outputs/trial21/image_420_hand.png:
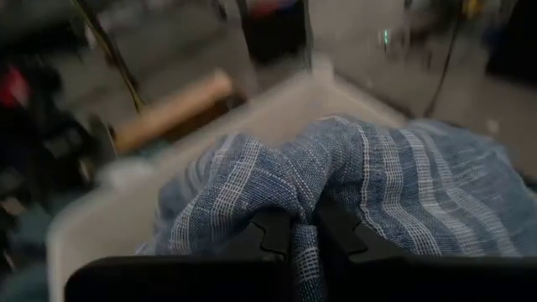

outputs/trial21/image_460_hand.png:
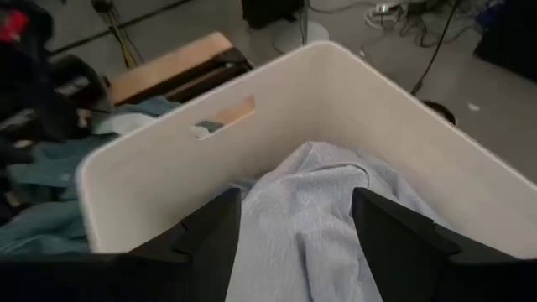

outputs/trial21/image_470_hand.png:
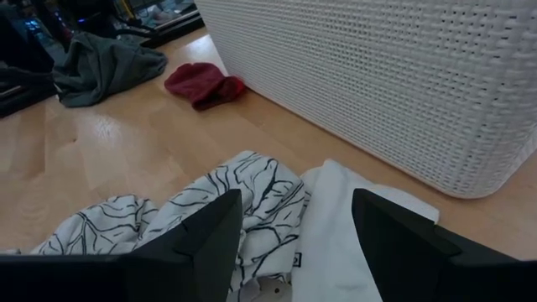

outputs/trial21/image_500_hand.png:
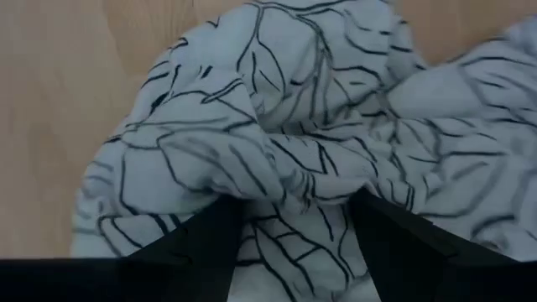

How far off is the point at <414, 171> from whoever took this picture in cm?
About 10.5 centimeters.

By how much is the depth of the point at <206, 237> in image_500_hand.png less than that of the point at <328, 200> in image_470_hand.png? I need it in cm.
11.3 centimeters.

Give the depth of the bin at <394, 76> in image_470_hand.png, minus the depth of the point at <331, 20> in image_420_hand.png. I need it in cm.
-217.4 centimeters.

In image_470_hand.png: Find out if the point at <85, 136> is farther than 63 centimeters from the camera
Nope.

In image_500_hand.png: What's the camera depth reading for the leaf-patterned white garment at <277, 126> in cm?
About 10.8 centimeters.

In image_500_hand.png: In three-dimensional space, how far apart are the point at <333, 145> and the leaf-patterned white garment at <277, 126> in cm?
About 2.3 centimeters.

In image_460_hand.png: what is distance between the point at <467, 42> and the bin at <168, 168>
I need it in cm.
About 213.1 centimeters.

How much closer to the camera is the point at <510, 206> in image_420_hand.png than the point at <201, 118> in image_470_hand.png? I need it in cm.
21.9 centimeters.

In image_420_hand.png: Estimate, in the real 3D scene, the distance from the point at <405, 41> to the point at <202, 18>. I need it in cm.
About 194.1 centimeters.

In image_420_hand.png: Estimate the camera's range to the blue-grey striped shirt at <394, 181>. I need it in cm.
About 11.1 centimeters.

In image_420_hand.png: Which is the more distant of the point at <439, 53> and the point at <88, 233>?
The point at <439, 53>.

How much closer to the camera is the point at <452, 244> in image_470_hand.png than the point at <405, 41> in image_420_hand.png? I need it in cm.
188.5 centimeters.

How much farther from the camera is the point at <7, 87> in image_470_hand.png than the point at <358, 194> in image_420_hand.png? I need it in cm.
40.4 centimeters.

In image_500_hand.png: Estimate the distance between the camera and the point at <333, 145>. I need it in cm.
About 10.2 centimeters.

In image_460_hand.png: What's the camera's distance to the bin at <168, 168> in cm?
About 30.9 centimeters.

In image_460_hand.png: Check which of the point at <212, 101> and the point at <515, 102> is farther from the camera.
The point at <515, 102>.

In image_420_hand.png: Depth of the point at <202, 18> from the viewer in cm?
About 276.6 centimeters.

